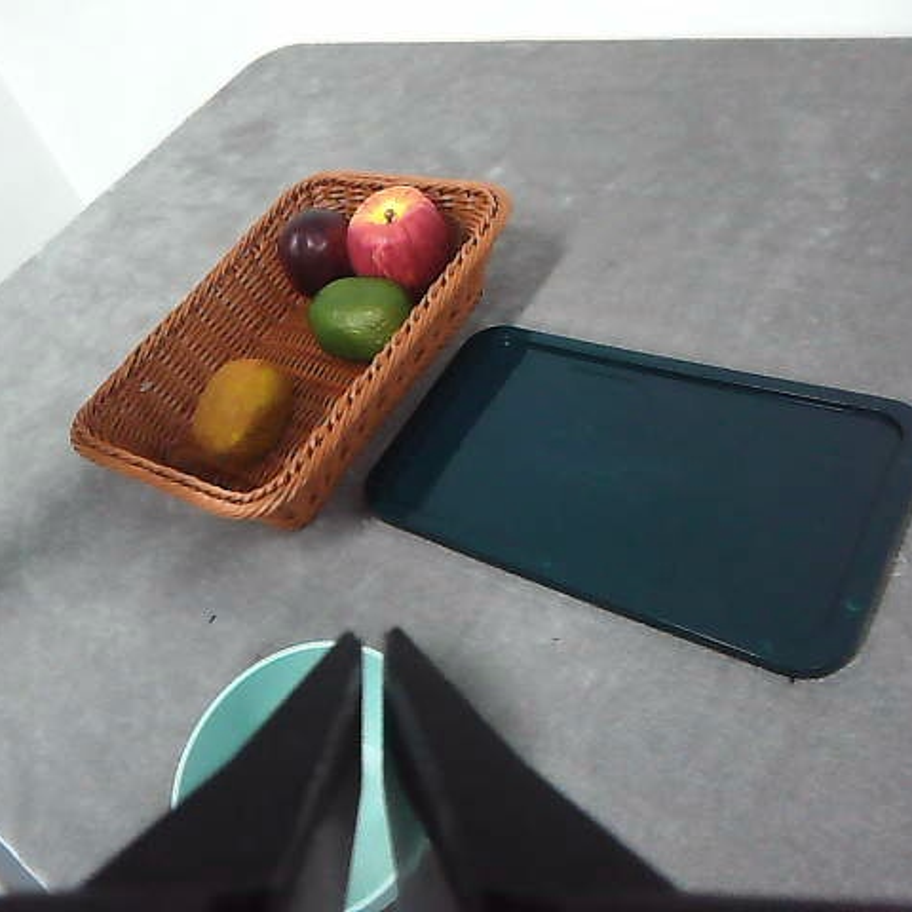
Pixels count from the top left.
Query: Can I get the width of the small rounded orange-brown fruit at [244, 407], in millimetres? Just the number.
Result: 55
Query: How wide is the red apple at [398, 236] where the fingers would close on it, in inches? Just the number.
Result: 2.8
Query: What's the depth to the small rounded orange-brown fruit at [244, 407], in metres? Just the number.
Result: 0.526
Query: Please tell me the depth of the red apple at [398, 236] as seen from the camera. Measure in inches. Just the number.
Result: 21.7
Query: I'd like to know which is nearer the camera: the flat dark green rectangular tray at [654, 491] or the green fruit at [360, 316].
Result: flat dark green rectangular tray
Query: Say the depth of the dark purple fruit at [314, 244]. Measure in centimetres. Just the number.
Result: 59.4
